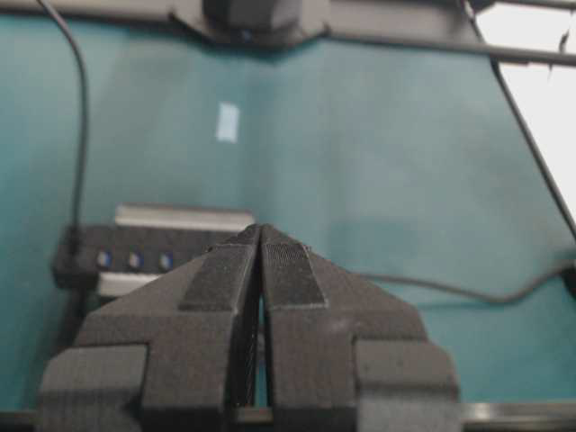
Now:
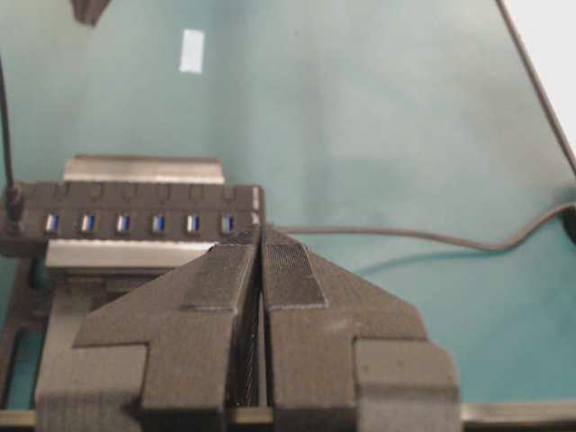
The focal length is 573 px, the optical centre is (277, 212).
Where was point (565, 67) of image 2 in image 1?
[565, 143]
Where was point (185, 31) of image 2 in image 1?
[222, 107]
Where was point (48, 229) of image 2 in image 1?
[99, 263]
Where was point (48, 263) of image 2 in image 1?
[98, 292]
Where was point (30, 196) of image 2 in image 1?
[87, 236]
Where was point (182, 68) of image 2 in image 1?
[219, 137]
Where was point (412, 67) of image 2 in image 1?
[424, 140]
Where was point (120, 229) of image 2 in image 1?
[162, 266]
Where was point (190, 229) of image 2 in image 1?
hidden
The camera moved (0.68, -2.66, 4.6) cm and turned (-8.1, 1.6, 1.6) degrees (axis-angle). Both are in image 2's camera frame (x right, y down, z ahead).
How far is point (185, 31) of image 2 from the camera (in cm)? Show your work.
In image 1: (222, 107)
Lens distortion: small
With the camera's turn undone = (222, 107) rotated by (8.1, -1.6, -1.6) degrees = (199, 22)
Parallax in x = 199 − 185 = 14 px
Pixels from centre = 199 − 277 = -78 px
Depth = (focal length × move right − pixels from centre × move ahead) / parallax = (573 × 0.68 − (-78) × 4.6) / 14 = (389.64 − (-358.8)) / 14 = 748.44 / 14 = 53.5 cm
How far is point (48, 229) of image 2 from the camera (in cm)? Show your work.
In image 1: (99, 263)
Lens distortion: small
With the camera's turn undone = (99, 263) rotated by (8.1, -1.6, -1.6) degrees = (82, 187)
Parallax in y = 187 − 229 = -42 px
Pixels from centre = 187 − 212 = -25 px
Depth = (focal length × move down − pixels from centre × move ahead) / parallax = (573 × (-2.66) − (-25) × 4.6) / (-42) = (-1524.18 − (-115)) / (-42) = -1409.18 / (-42) = 33.6 cm
